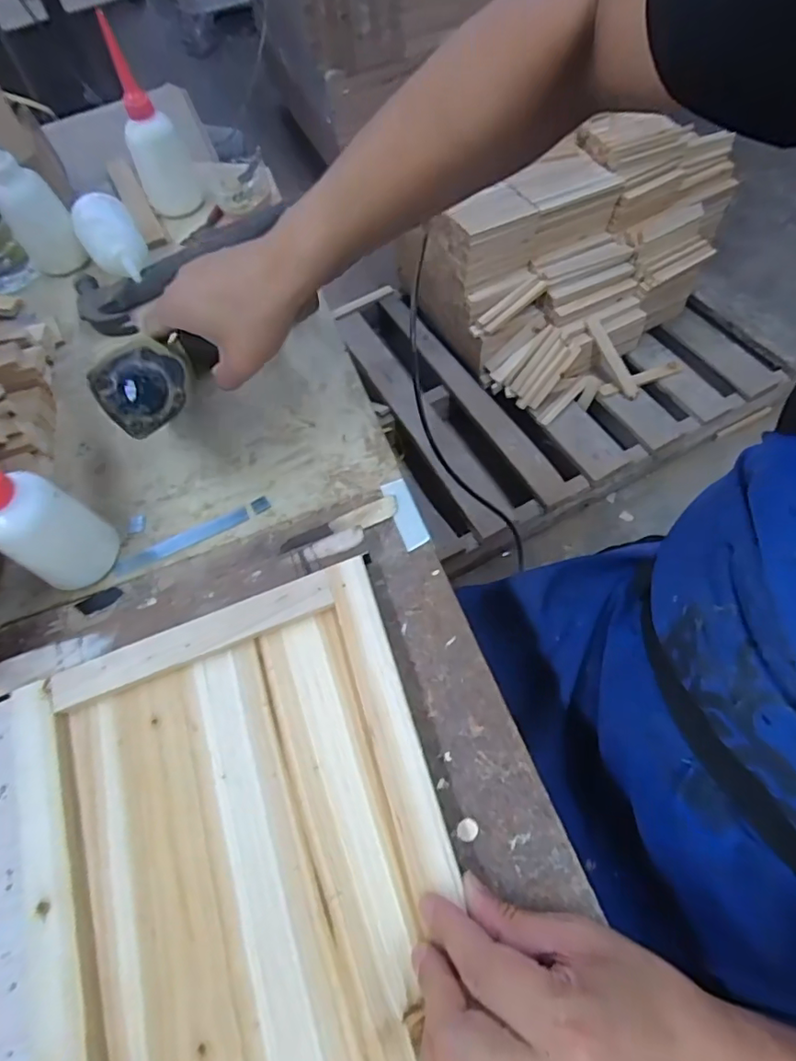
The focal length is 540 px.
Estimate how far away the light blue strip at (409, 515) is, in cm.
42.6
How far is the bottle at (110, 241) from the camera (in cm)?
57.2
